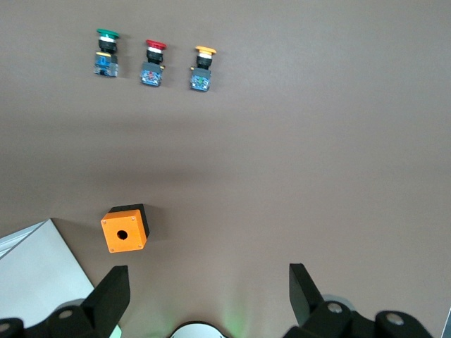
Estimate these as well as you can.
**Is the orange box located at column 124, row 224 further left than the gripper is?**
Yes.

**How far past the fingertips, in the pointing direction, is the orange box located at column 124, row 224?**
That'd be 383 millimetres.

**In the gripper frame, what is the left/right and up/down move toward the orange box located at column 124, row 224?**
Move the gripper 195 millimetres to the left and 97 millimetres down.

